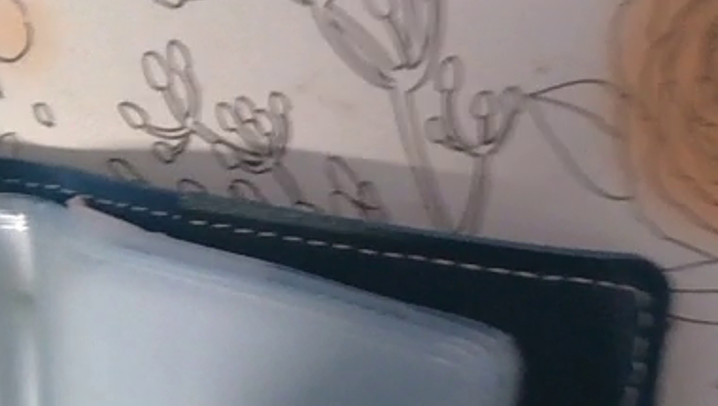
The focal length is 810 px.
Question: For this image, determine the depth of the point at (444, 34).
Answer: Looking through the camera, the point at (444, 34) is about 9.4 cm away.

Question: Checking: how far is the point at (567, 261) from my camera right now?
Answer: The estimated depth of the point at (567, 261) from the camera is 9.3 cm.

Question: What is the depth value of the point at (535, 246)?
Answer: Relative to the camera, the point at (535, 246) sits at a depth of 9.4 cm.

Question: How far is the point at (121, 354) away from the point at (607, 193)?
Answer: The distance of the point at (121, 354) from the point at (607, 193) is about 6.3 cm.

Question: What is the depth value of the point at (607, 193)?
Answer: The range from the camera to the point at (607, 193) is 9.1 cm.

